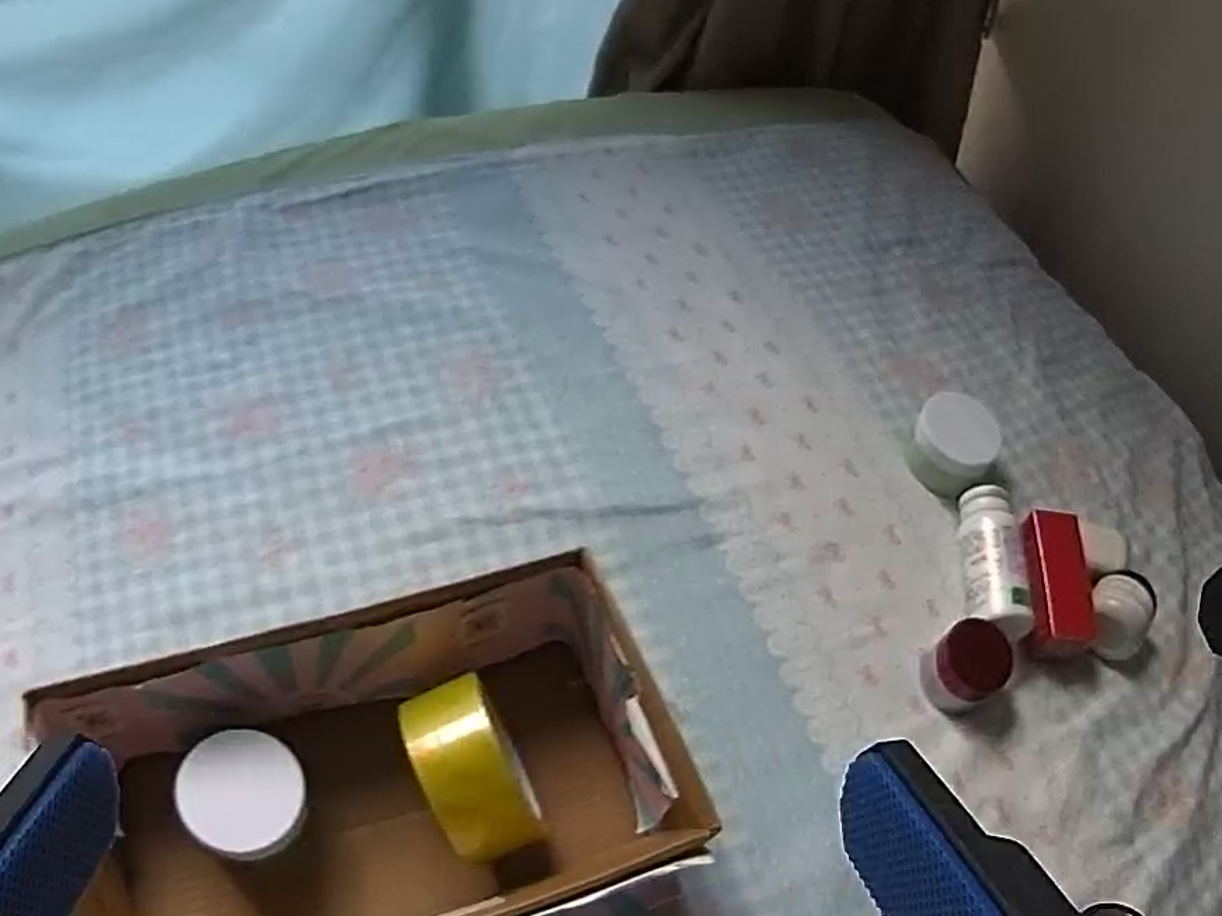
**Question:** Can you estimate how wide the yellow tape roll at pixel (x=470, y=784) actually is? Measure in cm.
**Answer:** 4.7 centimeters

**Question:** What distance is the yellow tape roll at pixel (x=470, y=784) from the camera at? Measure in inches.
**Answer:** 15.3 inches, roughly.

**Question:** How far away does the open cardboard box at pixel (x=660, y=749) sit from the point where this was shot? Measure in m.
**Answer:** I'd say 0.402 meters.

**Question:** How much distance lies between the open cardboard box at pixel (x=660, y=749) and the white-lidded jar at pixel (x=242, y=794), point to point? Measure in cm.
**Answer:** Around 21.4 centimeters.

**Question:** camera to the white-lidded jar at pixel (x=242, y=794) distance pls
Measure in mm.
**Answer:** I'd estimate 419 millimeters.

